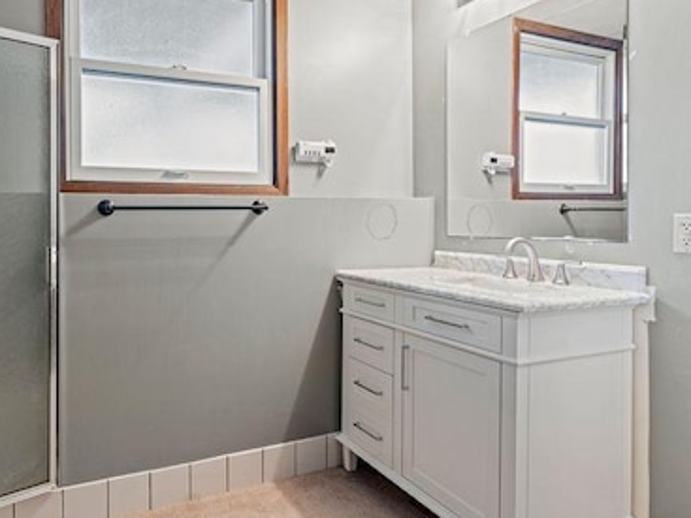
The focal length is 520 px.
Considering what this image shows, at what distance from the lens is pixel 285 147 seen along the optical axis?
92.7 inches

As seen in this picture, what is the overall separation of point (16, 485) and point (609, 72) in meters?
2.55

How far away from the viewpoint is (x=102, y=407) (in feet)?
6.36

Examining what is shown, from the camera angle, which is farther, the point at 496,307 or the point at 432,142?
the point at 432,142

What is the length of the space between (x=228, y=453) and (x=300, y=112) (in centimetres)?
155

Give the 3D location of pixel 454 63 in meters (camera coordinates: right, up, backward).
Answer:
(0.50, 0.94, -2.55)

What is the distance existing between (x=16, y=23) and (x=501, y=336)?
2.01 m

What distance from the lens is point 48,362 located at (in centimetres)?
178

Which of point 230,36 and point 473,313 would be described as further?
point 230,36

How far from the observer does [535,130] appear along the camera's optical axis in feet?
7.48

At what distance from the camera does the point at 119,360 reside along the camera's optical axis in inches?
77.2

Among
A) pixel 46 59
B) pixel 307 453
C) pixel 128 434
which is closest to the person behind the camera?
pixel 46 59

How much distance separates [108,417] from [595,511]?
1.68 metres

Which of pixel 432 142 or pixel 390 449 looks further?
pixel 432 142

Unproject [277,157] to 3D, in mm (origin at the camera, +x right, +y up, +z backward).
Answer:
(-325, 471, -2350)

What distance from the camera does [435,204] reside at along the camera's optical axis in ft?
8.94

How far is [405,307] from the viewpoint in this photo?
203cm

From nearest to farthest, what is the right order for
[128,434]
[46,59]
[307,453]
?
[46,59]
[128,434]
[307,453]

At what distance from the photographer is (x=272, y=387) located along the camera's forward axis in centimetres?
234

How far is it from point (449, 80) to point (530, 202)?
72cm

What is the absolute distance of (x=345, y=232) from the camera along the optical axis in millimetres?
2483

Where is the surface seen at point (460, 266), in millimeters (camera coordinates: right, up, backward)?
(507, -24, -2606)

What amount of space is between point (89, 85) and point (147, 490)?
166 cm
